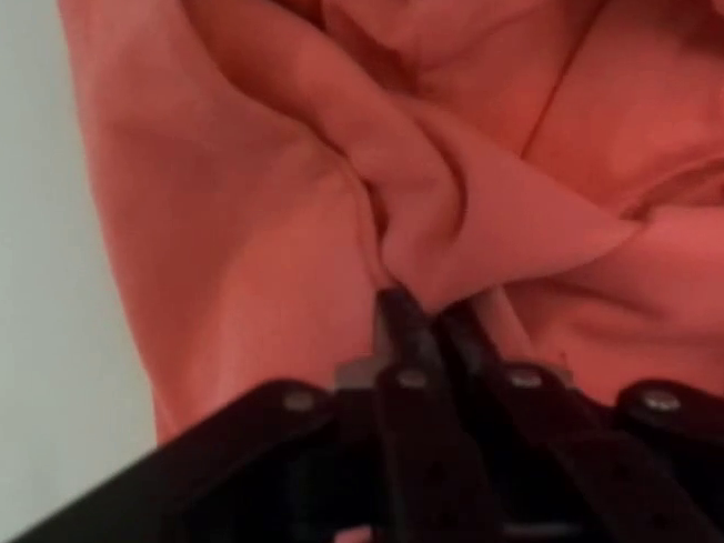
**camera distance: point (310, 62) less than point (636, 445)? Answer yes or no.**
No

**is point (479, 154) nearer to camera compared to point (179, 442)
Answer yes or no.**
No

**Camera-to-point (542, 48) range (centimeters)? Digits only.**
18.1

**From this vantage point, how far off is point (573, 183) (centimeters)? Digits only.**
18.4

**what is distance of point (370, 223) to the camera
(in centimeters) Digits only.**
17.0

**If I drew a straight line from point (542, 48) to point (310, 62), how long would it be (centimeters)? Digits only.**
5.2

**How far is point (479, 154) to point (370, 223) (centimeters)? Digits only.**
2.6

